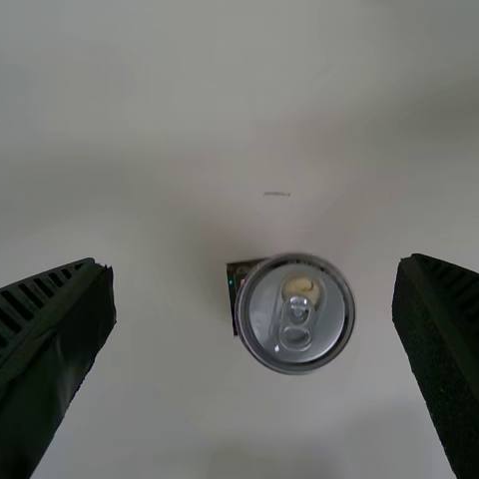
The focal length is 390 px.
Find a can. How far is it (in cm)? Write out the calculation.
Pixel: (294, 309)
Edges: (236, 313), (354, 313)
Size in the image = 354 − 236 = 118 px
Real size ≈ 5.6 cm
Depth = focal length × real size ÷ size in the image = 390 × 5.6 ÷ 118 = 18.5 cm
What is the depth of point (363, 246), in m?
0.346
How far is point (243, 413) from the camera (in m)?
0.309
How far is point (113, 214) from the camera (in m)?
0.331
